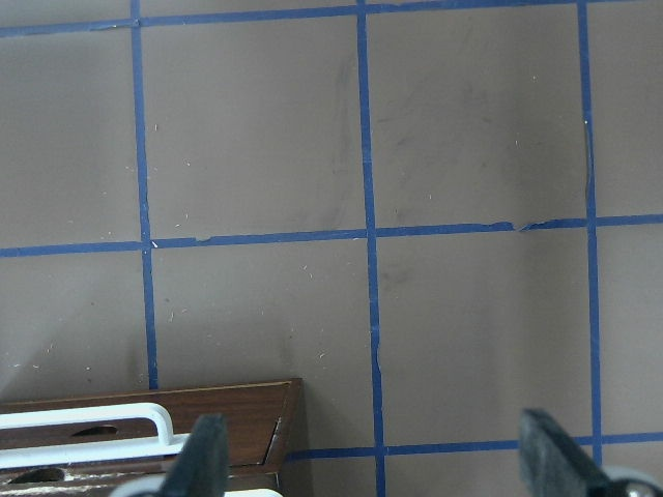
**Based on the wrist camera, what up or down move of the end effector aligns it with the handle at (x=167, y=444)?**
down 12.1 cm

**Before grasping the handle at (x=167, y=444), should you move the gripper right?**
no

**Distance the end effector must still advance to come level with the handle at (x=167, y=444)?**
21.1 cm

